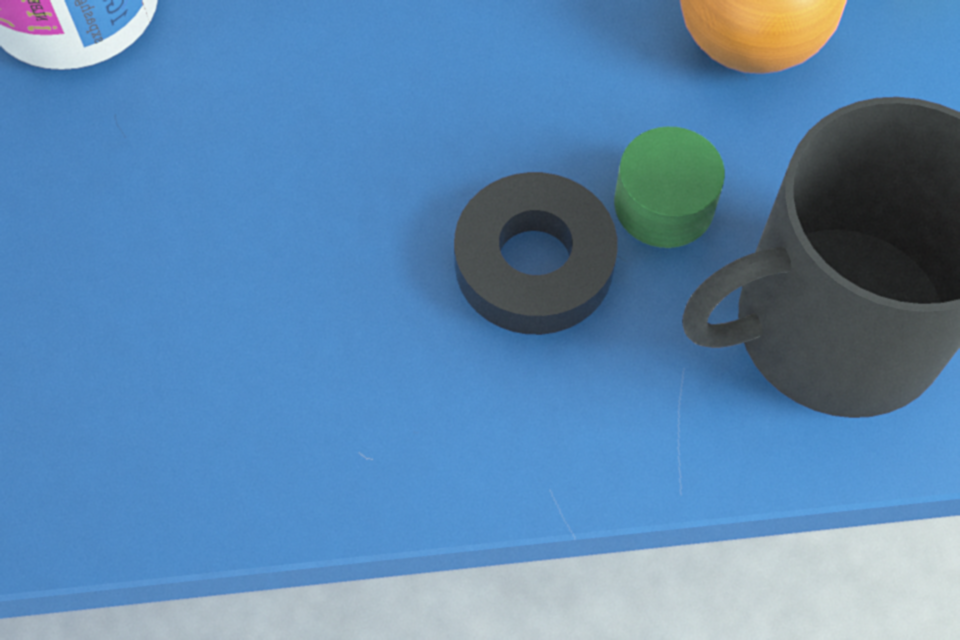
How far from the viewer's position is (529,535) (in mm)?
561

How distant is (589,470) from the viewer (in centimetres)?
57.3

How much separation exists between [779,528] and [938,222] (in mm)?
144

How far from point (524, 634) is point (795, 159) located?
1.047 meters

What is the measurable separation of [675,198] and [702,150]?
0.028 meters

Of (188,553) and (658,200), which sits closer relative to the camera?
(188,553)

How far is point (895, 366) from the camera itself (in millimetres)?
535

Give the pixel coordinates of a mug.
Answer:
[875,239]

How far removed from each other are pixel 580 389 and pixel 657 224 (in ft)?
0.261

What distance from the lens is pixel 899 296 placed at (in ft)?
1.981

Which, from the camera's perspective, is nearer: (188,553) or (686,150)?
(188,553)

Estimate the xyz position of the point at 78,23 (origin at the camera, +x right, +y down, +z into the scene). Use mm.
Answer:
(-181, -134, 626)

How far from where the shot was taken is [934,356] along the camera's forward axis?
21.04 inches

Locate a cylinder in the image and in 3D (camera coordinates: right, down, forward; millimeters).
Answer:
(668, 186), at (81, -57, 598)

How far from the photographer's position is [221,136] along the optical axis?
64.3 centimetres

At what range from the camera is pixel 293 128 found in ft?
2.117

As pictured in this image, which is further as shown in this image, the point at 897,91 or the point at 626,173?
the point at 897,91

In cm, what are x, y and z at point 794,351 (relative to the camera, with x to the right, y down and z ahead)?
(12.6, 1.3, 55.5)

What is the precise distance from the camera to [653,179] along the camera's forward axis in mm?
600
